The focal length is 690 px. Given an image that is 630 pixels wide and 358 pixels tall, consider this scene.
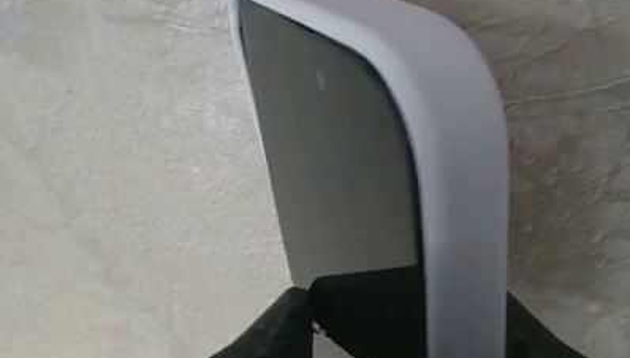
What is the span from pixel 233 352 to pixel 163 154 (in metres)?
0.08

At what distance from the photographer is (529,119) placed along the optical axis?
0.13 m

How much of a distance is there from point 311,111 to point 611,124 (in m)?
0.06

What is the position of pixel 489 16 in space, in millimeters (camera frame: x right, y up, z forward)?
(33, 30, 127)

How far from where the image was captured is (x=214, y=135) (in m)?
0.16

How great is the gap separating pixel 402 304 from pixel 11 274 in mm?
154

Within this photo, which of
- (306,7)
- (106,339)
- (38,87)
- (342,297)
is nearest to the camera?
(306,7)

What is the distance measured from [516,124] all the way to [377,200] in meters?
0.04

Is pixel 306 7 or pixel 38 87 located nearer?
pixel 306 7

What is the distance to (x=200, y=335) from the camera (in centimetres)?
19.9

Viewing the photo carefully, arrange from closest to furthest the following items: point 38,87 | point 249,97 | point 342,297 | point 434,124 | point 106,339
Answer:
point 434,124 → point 342,297 → point 249,97 → point 38,87 → point 106,339

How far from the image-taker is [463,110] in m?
0.09

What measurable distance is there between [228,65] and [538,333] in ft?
0.29

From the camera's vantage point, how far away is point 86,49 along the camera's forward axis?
0.550ft

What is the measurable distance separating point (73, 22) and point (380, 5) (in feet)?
0.28

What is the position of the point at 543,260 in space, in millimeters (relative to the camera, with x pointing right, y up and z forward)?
(50, -18, 145)

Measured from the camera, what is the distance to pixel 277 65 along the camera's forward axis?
13.3 centimetres

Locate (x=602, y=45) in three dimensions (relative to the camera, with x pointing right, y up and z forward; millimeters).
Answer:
(52, 24, 120)

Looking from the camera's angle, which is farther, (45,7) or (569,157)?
(45,7)

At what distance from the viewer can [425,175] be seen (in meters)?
0.09

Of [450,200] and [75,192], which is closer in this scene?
[450,200]

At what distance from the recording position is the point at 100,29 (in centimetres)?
16.3

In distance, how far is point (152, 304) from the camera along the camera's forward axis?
0.20m
